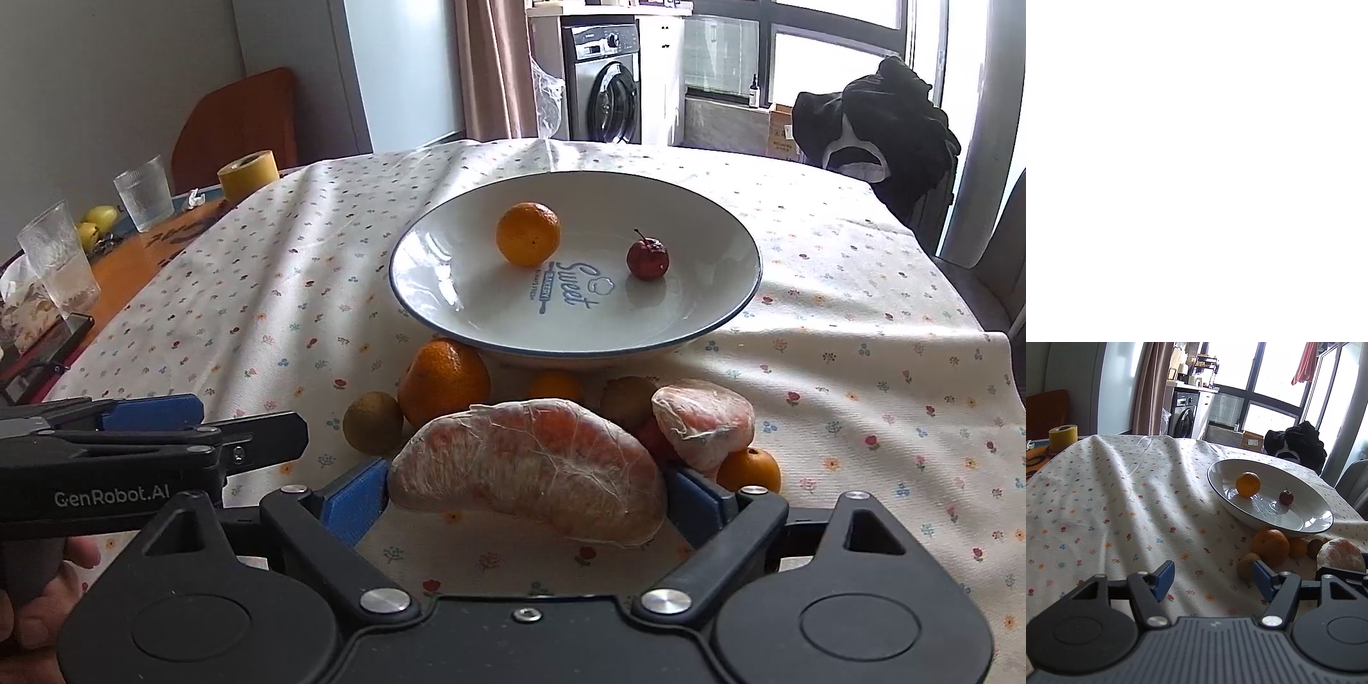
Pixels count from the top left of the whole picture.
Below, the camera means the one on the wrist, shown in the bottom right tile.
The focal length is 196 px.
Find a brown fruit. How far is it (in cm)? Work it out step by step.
Pixel: (1247, 566)
Edge pixels: (1242, 579), (1253, 552)
Size in pixels = √((1253 − 1242)² + (579 − 552)²) = 29 px
Actual size ≈ 2.7 cm
Depth = focal length × actual size ÷ size in pixels = 196 × 2.7 ÷ 29 = 18.2 cm
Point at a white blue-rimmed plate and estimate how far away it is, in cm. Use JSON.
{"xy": [1309, 515], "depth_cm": 29.2}
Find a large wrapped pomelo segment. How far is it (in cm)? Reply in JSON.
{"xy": [1340, 555], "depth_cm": 14.9}
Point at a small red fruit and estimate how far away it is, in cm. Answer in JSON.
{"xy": [1286, 497], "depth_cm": 31.1}
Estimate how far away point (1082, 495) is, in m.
0.225
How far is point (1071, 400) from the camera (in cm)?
65.0
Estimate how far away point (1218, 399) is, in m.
2.512
